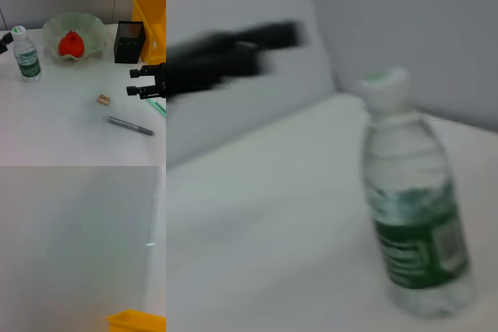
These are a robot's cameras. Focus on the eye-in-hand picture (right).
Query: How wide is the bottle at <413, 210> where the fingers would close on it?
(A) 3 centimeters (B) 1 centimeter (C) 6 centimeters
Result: (C)
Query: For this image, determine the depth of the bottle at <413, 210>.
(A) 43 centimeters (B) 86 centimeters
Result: (A)
